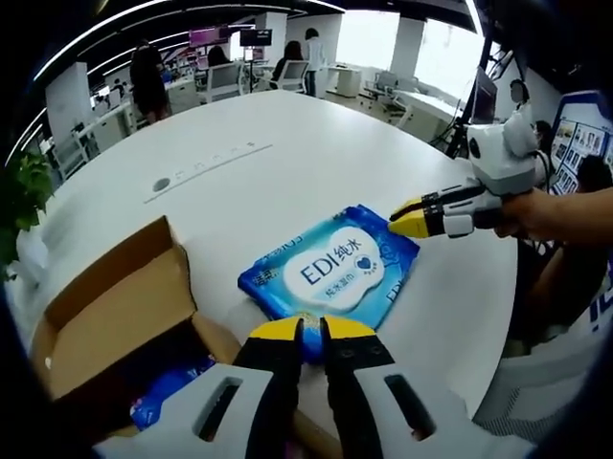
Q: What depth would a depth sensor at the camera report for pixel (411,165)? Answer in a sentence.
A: In this image, the depth of pixel (411,165) is roughly 0.42 m.
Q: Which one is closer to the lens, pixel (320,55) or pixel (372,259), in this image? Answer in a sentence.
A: Between pixel (320,55) and pixel (372,259), the one more in the foreground is pixel (372,259).
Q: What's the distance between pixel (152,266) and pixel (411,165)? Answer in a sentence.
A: The direct distance between pixel (152,266) and pixel (411,165) works out to 0.51 m.
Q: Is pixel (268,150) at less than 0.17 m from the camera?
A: Nope
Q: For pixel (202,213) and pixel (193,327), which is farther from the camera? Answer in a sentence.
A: Seen from the camera, of pixel (202,213) and pixel (193,327) the further one is pixel (202,213).
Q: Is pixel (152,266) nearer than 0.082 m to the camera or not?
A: Nope
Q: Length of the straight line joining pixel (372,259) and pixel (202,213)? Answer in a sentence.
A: Measured point to point, pixel (372,259) and pixel (202,213) are 0.24 m apart.
